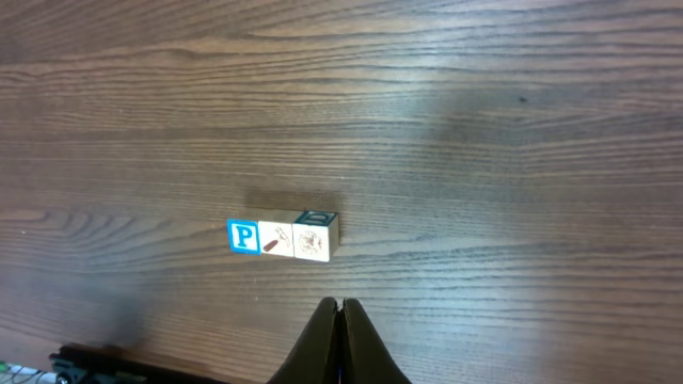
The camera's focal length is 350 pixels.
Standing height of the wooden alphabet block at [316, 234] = 1.2 inches
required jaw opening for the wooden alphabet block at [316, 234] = 1.4 inches
